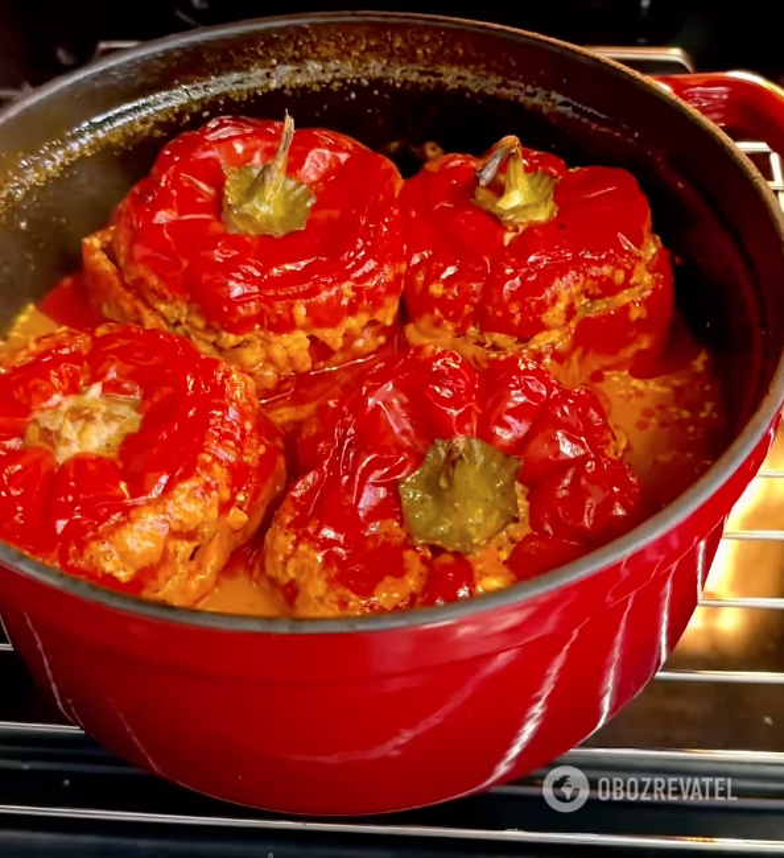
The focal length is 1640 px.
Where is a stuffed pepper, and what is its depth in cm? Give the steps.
Location: (445, 486)
Opposite edges: (265, 539), (617, 438)
Size in the image = √((617 - 265)² + (539 - 438)²) = 366 px
Physical size ≈ 9.5 cm
Distance from the camera = focal length × physical size / size in the image = 1640 × 9.5 / 366 = 42.6 cm
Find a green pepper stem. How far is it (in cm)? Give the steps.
Location: (267, 194)
Opposite edges: (247, 234), (293, 120)
Size in the image = √((293 - 247)² + (234 - 120)²) = 123 px
Physical size ≈ 3.5 cm
Distance from the camera = focal length × physical size / size in the image = 1640 × 3.5 / 123 = 46.7 cm
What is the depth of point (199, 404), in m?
0.436
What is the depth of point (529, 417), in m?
0.433
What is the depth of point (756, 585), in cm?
49.4
